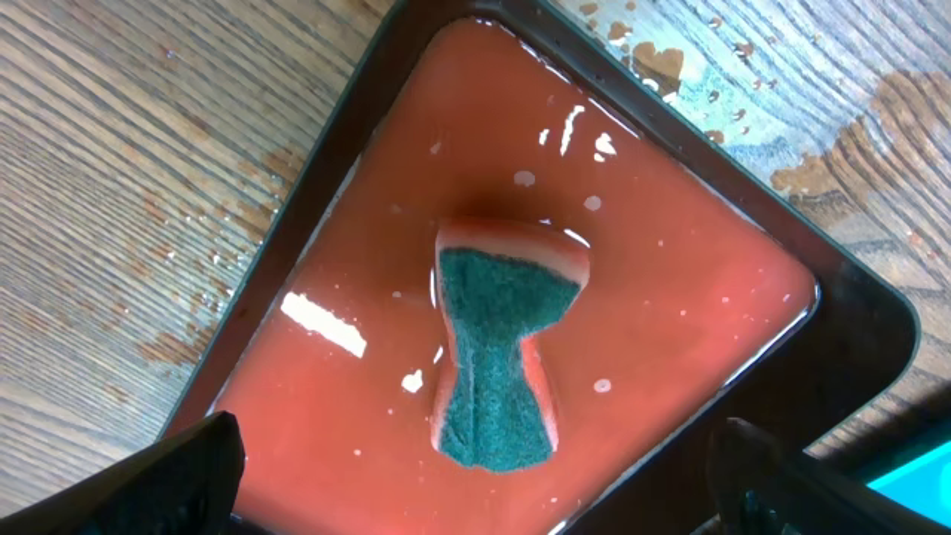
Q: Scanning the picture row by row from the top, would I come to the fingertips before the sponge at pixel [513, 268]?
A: no
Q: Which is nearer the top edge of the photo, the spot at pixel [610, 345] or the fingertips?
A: the spot at pixel [610, 345]
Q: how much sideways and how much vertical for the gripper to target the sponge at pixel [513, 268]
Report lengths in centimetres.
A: right: 1.2; up: 0.5
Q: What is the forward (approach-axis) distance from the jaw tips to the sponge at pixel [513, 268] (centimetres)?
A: 6.7
